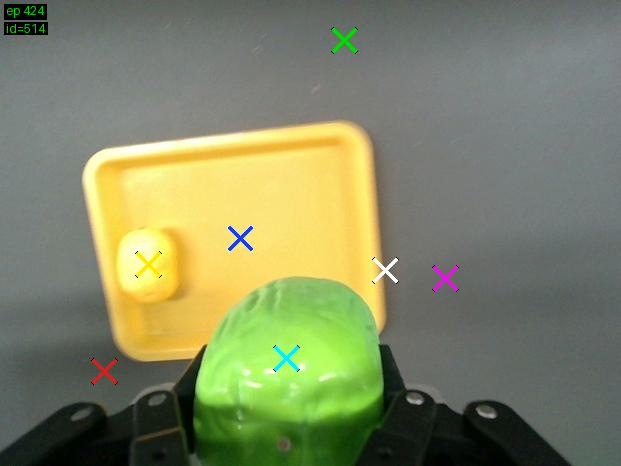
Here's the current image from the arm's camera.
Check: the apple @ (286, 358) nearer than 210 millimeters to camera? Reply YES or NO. YES
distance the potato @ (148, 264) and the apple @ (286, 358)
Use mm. 346 millimeters
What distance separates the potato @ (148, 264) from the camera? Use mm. 419 millimeters
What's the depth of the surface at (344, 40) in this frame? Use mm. 423 millimeters
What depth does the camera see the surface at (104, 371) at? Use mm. 506 millimeters
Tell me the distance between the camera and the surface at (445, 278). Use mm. 465 millimeters
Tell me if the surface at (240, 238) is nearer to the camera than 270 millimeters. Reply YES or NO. NO
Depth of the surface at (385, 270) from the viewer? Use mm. 466 millimeters
